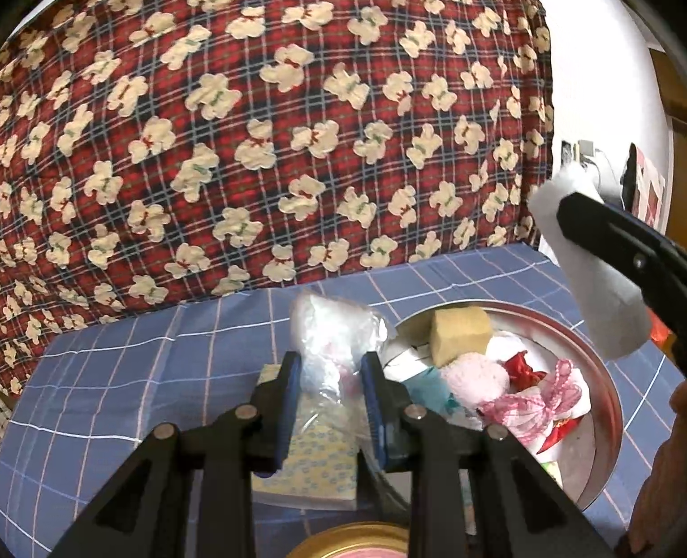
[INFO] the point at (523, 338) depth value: 0.291 m
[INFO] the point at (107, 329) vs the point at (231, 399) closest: The point at (231, 399)
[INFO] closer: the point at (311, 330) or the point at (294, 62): The point at (311, 330)
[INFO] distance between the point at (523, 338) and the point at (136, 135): 0.595 m
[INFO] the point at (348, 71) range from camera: 0.332 m
